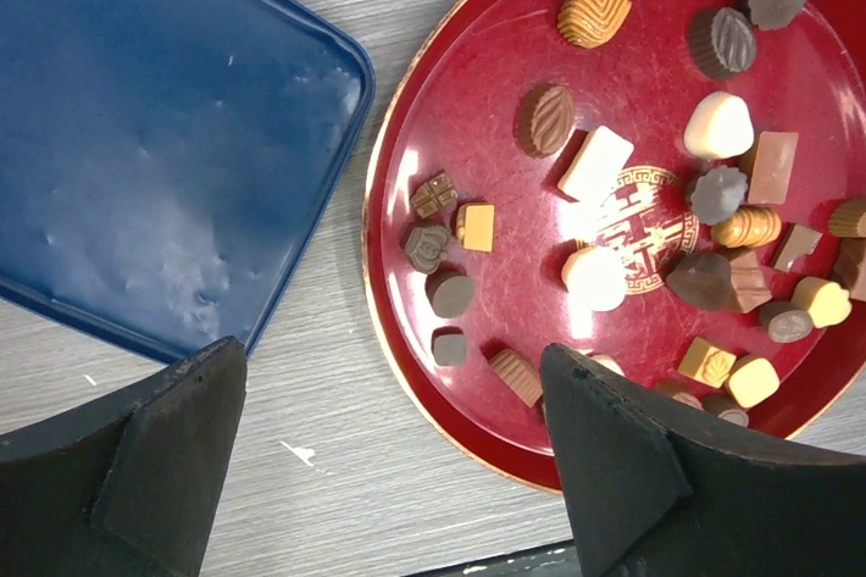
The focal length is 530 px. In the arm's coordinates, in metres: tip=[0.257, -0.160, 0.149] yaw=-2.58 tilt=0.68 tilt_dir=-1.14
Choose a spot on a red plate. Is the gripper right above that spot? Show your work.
Red plate: pixel (828, 86)
Going straight down, the gripper lands at: (370, 281)
Error right in the picture ≈ 0.246 m
Error up in the picture ≈ 0.098 m
Picture right, in the arm's axes = (cos(yaw), sin(yaw)) = (cos(-2.58), sin(-2.58)) = (-0.846, -0.533)
Picture up, in the arm's axes = (-sin(yaw), cos(yaw)) = (0.533, -0.846)
Move = error right × picture right + error up × picture up = 0.246 × (-0.846, -0.533) + 0.098 × (0.533, -0.846) = (-0.156, -0.214) m
Target = tip + move = (0.257, -0.160) + (-0.156, -0.214) = (0.101, -0.374) m
Distance to move = √((-0.156)² + (-0.214)²) = 0.265 m
Lined up (within 0.02 m)? 0.265 ≥ 0.02, so no
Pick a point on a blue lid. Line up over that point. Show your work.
Blue lid: pixel (125, 126)
Going straight down, the gripper lands at: (370, 281)
Error right in the picture ≈ -0.115 m
Error up in the picture ≈ 0.074 m
Picture right, in the arm's axes = (cos(yaw), sin(yaw)) = (cos(-2.58), sin(-2.58)) = (-0.846, -0.533)
Picture up, in the arm's axes = (-sin(yaw), cos(yaw)) = (0.533, -0.846)
Move = error right × picture right + error up × picture up = -0.115 × (-0.846, -0.533) + 0.074 × (0.533, -0.846) = (0.137, -0.001) m
Target = tip + move = (0.257, -0.160) + (0.137, -0.001) = (0.394, -0.161) m
Distance to move = √(0.137² + (-0.001)²) = 0.137 m
Lined up before the move (within 0.02 m)? 0.137 ≥ 0.02, so no
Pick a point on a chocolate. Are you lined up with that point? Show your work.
Chocolate: pixel (865, 256)
Going straight down, the gripper lands at: (370, 281)
Error right in the picture ≈ 0.269 m
Error up in the picture ≈ 0.008 m
Picture right, in the arm's axes = (cos(yaw), sin(yaw)) = (cos(-2.58), sin(-2.58)) = (-0.846, -0.533)
Picture up, in the arm's axes = (-sin(yaw), cos(yaw)) = (0.533, -0.846)
Move = error right × picture right + error up × picture up = 0.269 × (-0.846, -0.533) + 0.008 × (0.533, -0.846) = (-0.223, -0.150) m
Target = tip + move = (0.257, -0.160) + (-0.223, -0.150) = (0.034, -0.310) m
Distance to move = √((-0.223)² + (-0.150)²) = 0.269 m
Lined up (within 0.02 m)? 0.269 ≥ 0.02, so no
